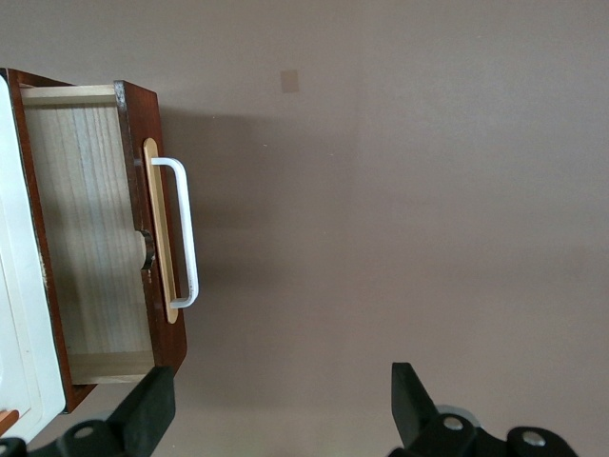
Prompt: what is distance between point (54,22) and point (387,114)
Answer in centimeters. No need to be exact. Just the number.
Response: 47

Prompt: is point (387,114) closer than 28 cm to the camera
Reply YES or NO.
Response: NO

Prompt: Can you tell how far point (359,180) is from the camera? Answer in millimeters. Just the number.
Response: 536

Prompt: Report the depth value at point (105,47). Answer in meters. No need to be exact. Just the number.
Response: 0.50

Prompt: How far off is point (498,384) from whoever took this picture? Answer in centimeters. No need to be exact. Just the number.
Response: 61

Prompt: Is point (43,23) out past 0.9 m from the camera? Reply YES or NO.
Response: NO

